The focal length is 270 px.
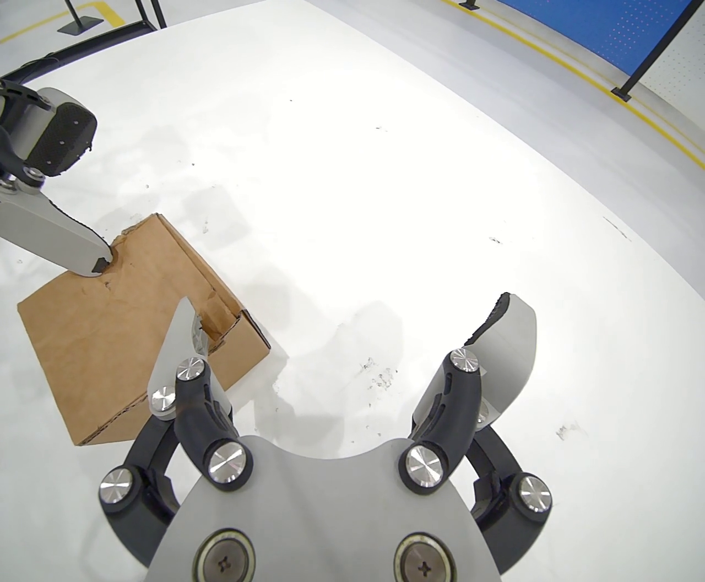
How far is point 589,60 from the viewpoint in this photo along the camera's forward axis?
5.316 ft

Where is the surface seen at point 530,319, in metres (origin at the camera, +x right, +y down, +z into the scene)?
(0.068, 0.011, 0.090)

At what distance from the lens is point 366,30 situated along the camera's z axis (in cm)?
165.1

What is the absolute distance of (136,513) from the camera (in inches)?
2.50

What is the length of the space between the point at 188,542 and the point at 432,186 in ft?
0.956

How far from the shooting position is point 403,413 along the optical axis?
18.1 centimetres

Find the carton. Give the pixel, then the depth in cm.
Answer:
(103, 325), 12.8 cm

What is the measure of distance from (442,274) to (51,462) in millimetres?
308

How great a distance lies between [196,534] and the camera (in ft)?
0.162

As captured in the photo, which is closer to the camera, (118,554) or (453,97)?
(118,554)

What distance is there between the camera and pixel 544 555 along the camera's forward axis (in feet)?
0.486

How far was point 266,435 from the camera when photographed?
174mm

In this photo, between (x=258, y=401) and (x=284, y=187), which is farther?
(x=284, y=187)

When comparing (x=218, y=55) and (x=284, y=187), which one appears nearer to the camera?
(x=284, y=187)

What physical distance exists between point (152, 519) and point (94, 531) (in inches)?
6.27

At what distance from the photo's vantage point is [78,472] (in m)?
0.160

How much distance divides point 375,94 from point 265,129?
15.0 centimetres

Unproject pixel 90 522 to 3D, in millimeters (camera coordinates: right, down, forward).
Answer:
(-149, 142, 150)
